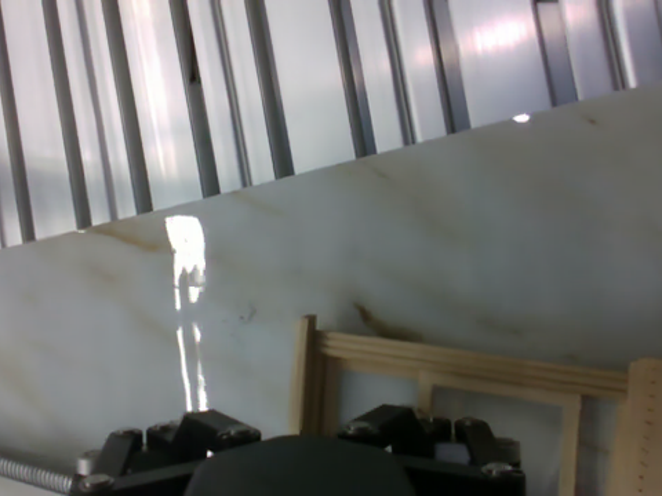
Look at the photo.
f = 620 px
Camera distance of the spot at pixel column 374, row 115? A rough figure will do. Reply in plain English.
The spot at pixel column 374, row 115 has a depth from the camera of 266 mm.
the depth at the spot at pixel column 406, row 108? A rough figure will do. Reply in plain English.
The image puts the spot at pixel column 406, row 108 at a depth of 262 mm.
Compared with the spot at pixel column 505, row 427, is the spot at pixel column 271, row 120 closer to the camera? Yes or no?
no
